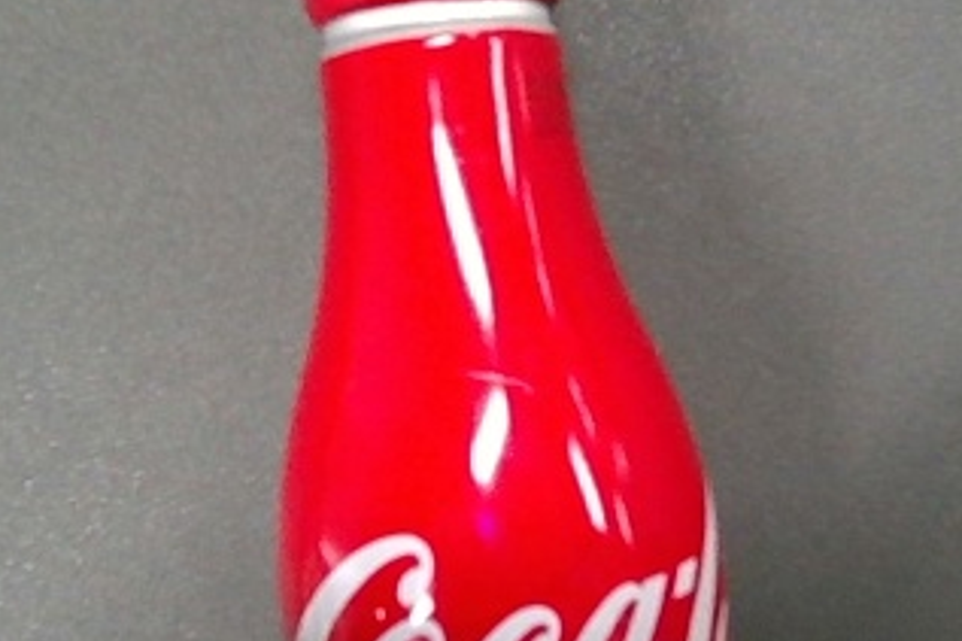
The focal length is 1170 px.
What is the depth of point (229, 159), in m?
0.165
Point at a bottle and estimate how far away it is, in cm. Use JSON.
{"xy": [499, 524], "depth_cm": 11.3}
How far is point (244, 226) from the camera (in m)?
0.165
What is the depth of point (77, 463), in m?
0.170
